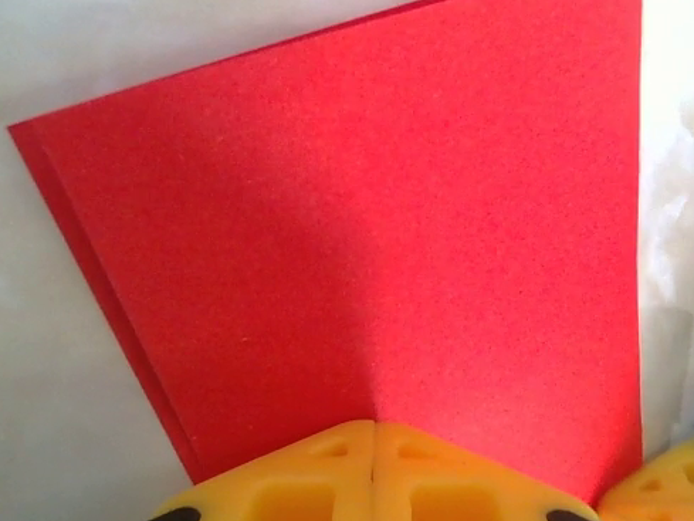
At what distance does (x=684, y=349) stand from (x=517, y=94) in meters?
0.095

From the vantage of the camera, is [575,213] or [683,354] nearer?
[575,213]

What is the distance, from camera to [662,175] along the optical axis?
4.62 inches

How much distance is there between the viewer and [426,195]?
0.086 metres

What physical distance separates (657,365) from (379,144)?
0.103 meters

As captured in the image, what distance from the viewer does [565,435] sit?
4.83 inches

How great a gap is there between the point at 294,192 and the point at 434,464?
0.135 ft

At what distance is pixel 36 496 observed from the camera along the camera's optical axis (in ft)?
0.228

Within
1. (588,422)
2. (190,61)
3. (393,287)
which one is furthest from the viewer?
(588,422)

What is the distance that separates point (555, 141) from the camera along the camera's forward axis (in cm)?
9.6

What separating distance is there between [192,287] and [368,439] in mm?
34

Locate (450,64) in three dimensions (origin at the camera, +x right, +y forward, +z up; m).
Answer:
(0.015, 0.081, 0.029)

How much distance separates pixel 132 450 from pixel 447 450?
0.140ft

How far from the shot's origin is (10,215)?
0.060m

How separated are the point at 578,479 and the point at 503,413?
36 mm

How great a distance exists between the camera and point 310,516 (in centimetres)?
7.4

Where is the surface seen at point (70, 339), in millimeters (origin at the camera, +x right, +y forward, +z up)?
(-32, 66, -9)

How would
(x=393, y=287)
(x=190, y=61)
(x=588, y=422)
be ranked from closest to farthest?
(x=190, y=61) < (x=393, y=287) < (x=588, y=422)

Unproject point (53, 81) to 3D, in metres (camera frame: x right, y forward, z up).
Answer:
(-0.031, 0.059, 0.019)

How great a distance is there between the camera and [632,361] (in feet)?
0.422

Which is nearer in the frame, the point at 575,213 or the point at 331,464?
the point at 331,464

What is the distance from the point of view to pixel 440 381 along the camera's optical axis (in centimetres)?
9.9

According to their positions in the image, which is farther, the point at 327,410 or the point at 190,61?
the point at 327,410
